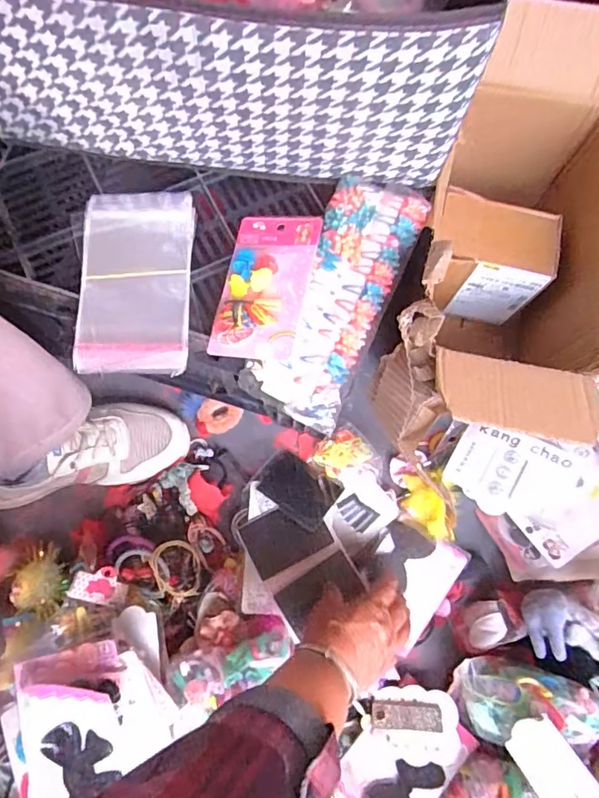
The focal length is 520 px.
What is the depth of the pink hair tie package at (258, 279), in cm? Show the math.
Endpoints: (282, 217), (246, 359)
Actual span ≈ 12.4 cm
Span in pixels = sqrt((282 - 246)^2 + (359 - 217)^2) = 146 px
Distance = focal length * actual span / span in pixels = 520 * 12.4 / 146 = 44.2 cm
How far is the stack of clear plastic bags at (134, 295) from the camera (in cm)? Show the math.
Endpoints: (140, 193), (129, 374)
Actual span ≈ 16.0 cm
Span in pixels = sqrt((140 - 129)^2 + (374 - 193)^2) = 181 px
Distance = focal length * actual span / span in pixels = 520 * 16.0 / 181 = 46.0 cm
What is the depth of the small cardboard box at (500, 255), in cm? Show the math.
Endpoints: (431, 243), (555, 277)
Actual span ≈ 14.5 cm
Span in pixels = sqrt((555 - 431)^2 + (277 - 243)^2) = 129 px
Distance = focal length * actual span / span in pixels = 520 * 14.5 / 129 = 58.4 cm
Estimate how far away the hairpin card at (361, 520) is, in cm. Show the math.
Endpoints: (333, 539), (387, 493)
Actual span ≈ 8.1 cm
Span in pixels = sqrt((387 - 333)^2 + (539 - 493)^2) = 71 px
Distance = focal length * actual span / span in pixels = 520 * 8.1 / 71 = 59.3 cm
